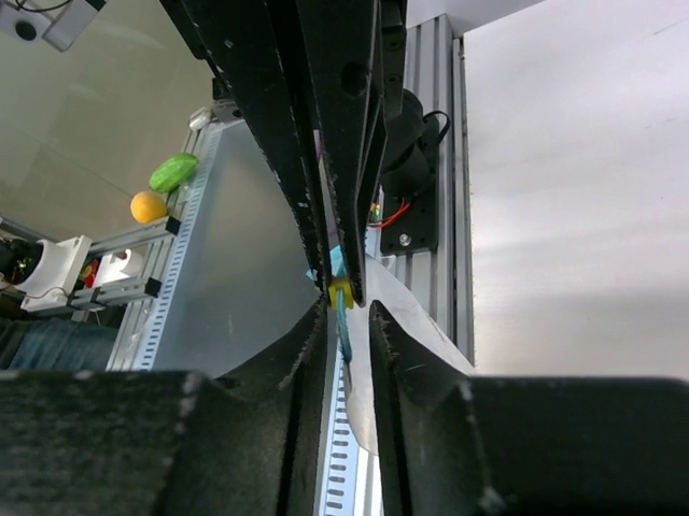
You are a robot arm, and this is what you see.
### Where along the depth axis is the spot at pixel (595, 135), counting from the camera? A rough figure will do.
43 centimetres

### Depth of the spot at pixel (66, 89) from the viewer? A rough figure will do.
120 centimetres

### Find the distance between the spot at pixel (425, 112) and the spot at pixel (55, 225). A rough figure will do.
121 centimetres

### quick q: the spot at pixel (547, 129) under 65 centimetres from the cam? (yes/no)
Yes

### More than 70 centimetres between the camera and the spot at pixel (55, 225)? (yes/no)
Yes

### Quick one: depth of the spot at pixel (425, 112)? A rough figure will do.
55 centimetres

